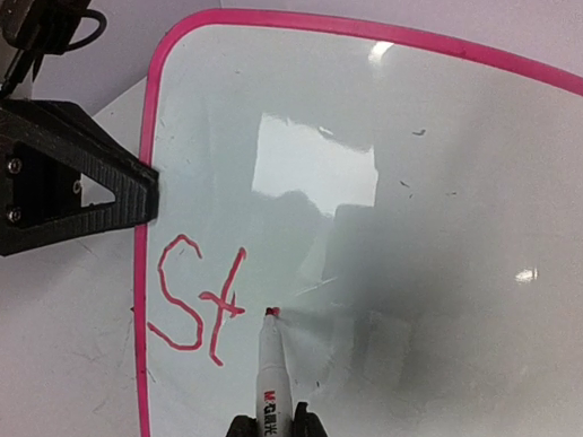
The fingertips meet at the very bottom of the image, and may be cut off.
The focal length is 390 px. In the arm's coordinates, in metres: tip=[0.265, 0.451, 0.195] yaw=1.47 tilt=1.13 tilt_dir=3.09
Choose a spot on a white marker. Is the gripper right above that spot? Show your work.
White marker: at (275, 410)
Where the gripper would land: (282, 428)
Offset right in the picture ≈ 0.000 m
Offset up in the picture ≈ 0.003 m
Picture right, in the arm's axes = (cos(yaw), sin(yaw)) = (cos(1.47), sin(1.47)) = (0.101, 0.995)
Picture up, in the arm's axes = (-sin(yaw), cos(yaw)) = (-0.995, 0.101)
Move = offset right * picture right + offset up * picture up = 0.000 * (0.101, 0.995) + 0.003 * (-0.995, 0.101) = (-0.003, 0.000) m
Goal = tip + move = (0.265, 0.451) + (-0.003, 0.000) = (0.262, 0.451) m
Length of the move = sqrt((-0.003)^2 + 0.000^2) = 0.003 m
Lined up (within 0.02 m)? 0.003 < 0.02, so yes
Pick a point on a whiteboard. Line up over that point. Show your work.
Whiteboard: at (420, 192)
Where the gripper would land: (282, 428)
Offset right in the picture ≈ 0.047 m
Offset up in the picture ≈ 0.067 m
Picture right, in the arm's axes = (cos(yaw), sin(yaw)) = (cos(1.47), sin(1.47)) = (0.101, 0.995)
Picture up, in the arm's axes = (-sin(yaw), cos(yaw)) = (-0.995, 0.101)
Move = offset right * picture right + offset up * picture up = 0.047 * (0.101, 0.995) + 0.067 * (-0.995, 0.101) = (-0.062, 0.054) m
Goal = tip + move = (0.265, 0.451) + (-0.062, 0.054) = (0.203, 0.505) m
Length of the move = sqrt((-0.062)^2 + 0.054^2) = 0.082 m
Lined up already (within 0.02 m)? 0.082 >= 0.02, so no
